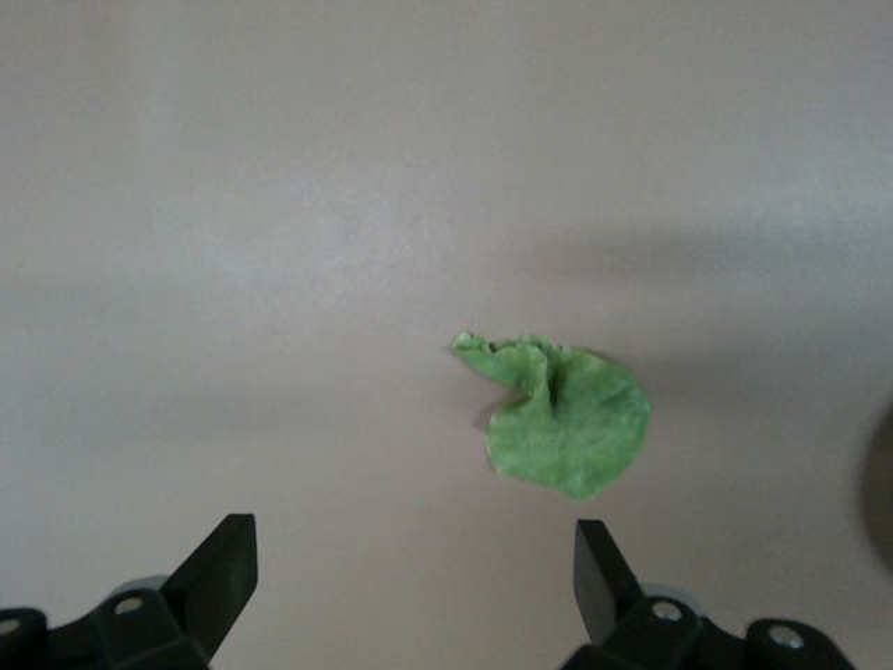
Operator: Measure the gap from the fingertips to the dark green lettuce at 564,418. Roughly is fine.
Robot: I'd put it at 23 centimetres.
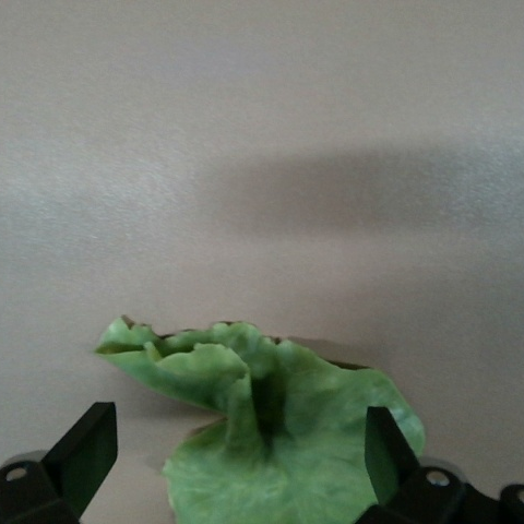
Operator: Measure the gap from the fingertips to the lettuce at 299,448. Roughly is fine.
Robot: I'd put it at 3 centimetres.
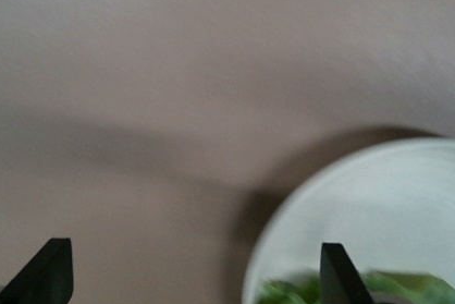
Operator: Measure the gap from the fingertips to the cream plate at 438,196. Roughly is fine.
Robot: I'd put it at 17 centimetres.
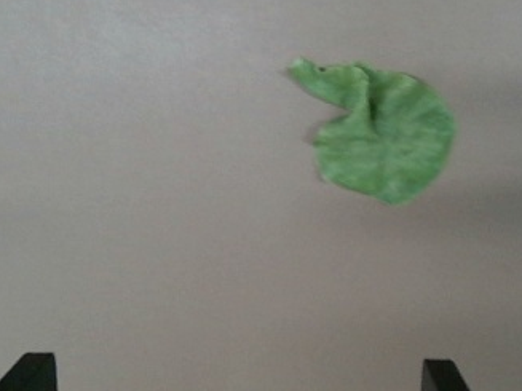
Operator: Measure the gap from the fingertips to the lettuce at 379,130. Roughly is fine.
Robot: I'd put it at 36 centimetres.
